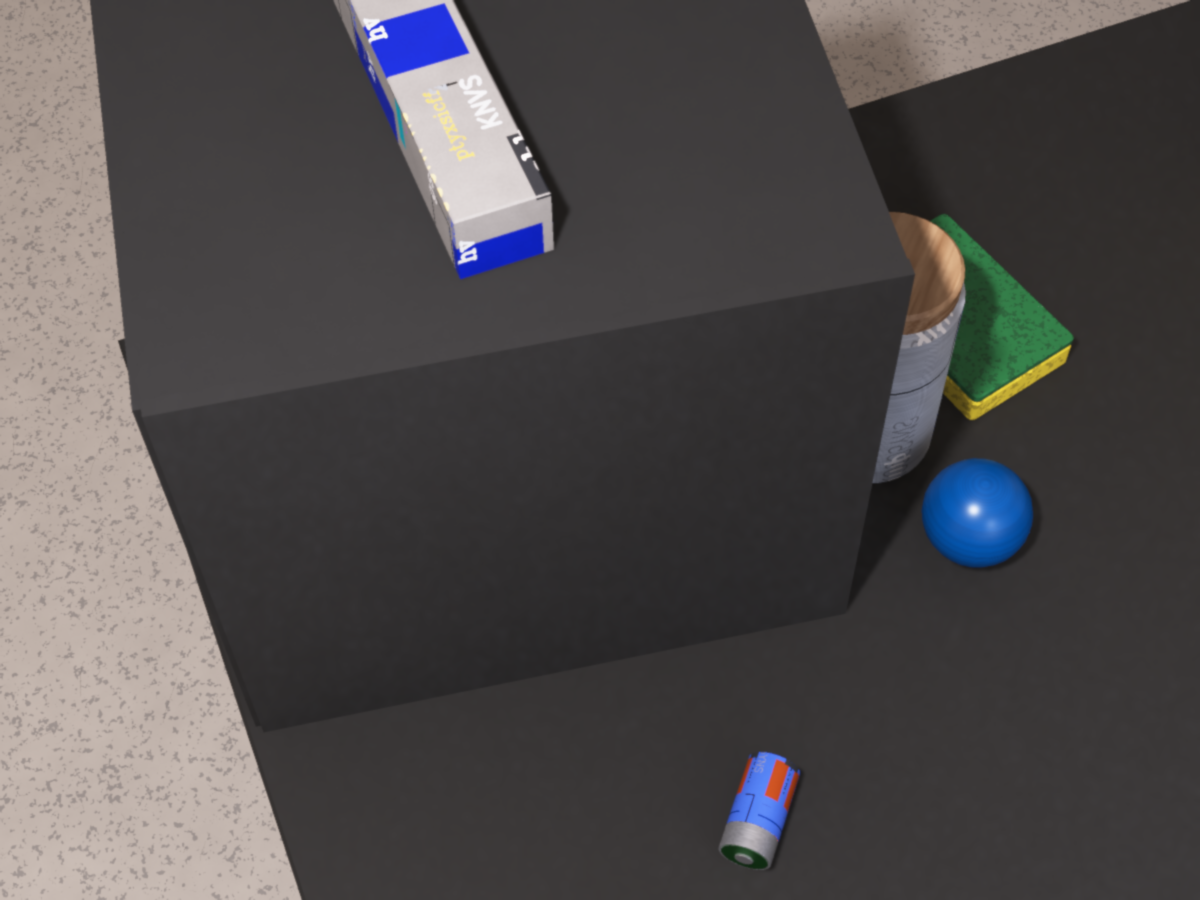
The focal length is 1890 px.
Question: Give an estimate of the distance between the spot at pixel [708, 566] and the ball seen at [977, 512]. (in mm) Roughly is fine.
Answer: Roughly 148 mm

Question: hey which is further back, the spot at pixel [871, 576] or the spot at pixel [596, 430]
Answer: The spot at pixel [871, 576]

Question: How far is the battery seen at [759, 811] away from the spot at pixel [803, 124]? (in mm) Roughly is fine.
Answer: Roughly 326 mm

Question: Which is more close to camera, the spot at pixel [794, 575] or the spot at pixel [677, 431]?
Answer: The spot at pixel [677, 431]

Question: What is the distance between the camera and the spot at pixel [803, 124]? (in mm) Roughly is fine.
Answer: Roughly 788 mm

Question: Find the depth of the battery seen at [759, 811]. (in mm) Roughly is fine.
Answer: Roughly 895 mm

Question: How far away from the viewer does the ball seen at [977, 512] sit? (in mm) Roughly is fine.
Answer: Roughly 953 mm

